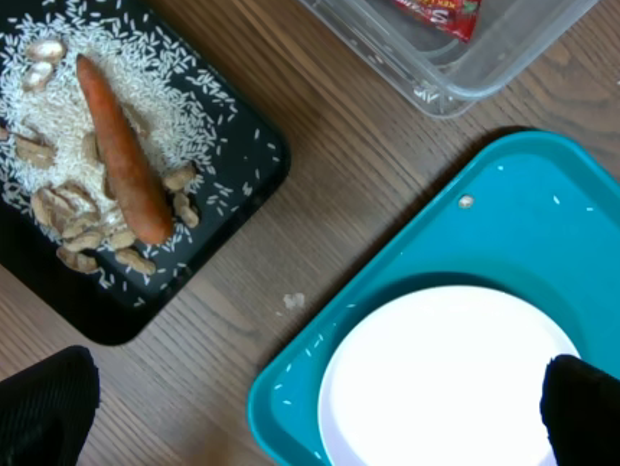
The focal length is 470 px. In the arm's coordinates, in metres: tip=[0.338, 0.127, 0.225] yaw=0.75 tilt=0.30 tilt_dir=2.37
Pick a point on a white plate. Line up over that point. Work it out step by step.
White plate: at (433, 378)
Spot straight below the gripper: (326, 205)
Gap right in the picture ≈ 0.078 m
Gap up in the picture ≈ -0.123 m
Picture right, in the arm's axes = (cos(yaw), sin(yaw)) = (cos(0.75), sin(0.75)) = (0.732, 0.682)
Picture up, in the arm's axes = (-sin(yaw), cos(yaw)) = (-0.682, 0.732)
Move = gap right × picture right + gap up × picture up = 0.078 × (0.732, 0.682) + (-0.123) × (-0.682, 0.732) = (0.141, -0.037) m
New position = tip + move = (0.338, 0.127) + (0.141, -0.037) = (0.479, 0.090) m
Length of the move = √(0.141² + (-0.037)²) = 0.146 m
Lined up before moving (within 0.02 m)? 0.146 ≥ 0.02, so no
